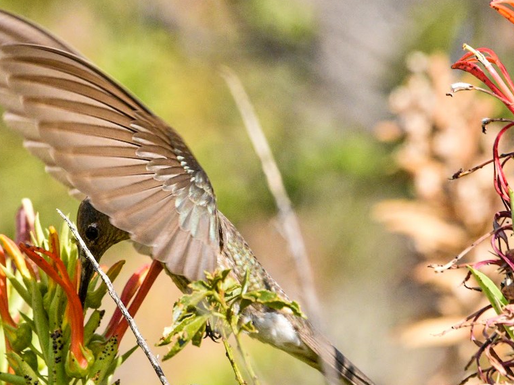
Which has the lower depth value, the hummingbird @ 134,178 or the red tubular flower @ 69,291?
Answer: the red tubular flower
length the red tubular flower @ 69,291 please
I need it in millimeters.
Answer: around 47 millimeters
